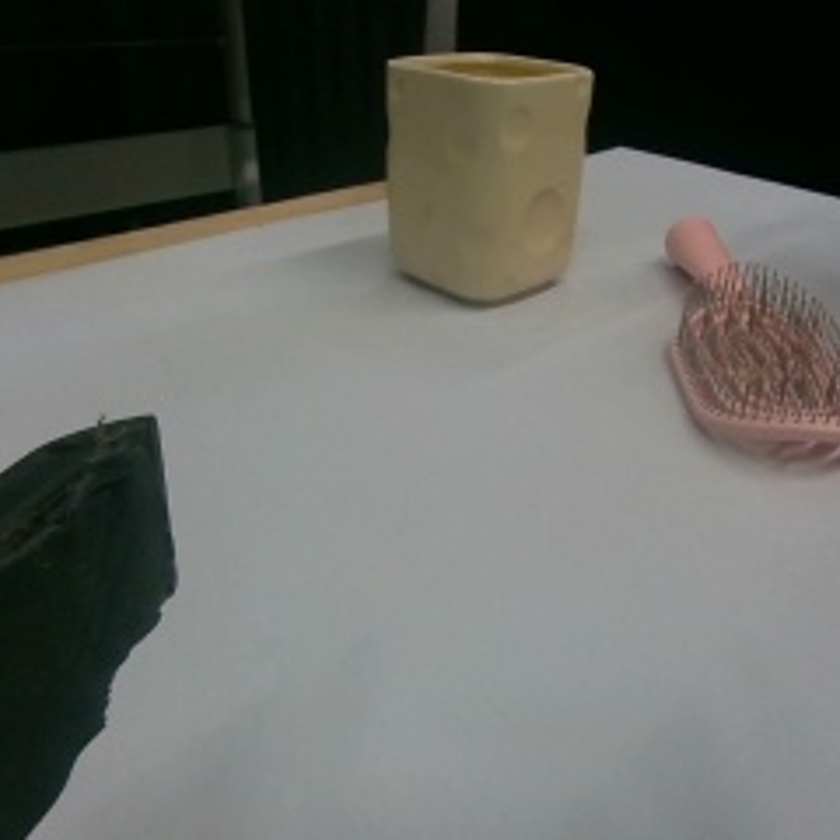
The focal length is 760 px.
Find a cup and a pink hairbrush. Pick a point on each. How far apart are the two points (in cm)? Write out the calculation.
Cup: pixel (484, 155), depth: about 34.8 cm
Pink hairbrush: pixel (785, 393), depth: about 31.4 cm
Gap in the image plane: about 16.6 cm
Depth gap = 34.8 - 31.4 = 3.4 cm
Distance = sqrt(gap in the image plane^2 + depth gap^2) = sqrt(16.6^2 + 3.4^2) = 16.9 cm
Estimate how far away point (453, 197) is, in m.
0.366
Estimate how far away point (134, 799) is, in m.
0.162
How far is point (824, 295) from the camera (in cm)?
43.5
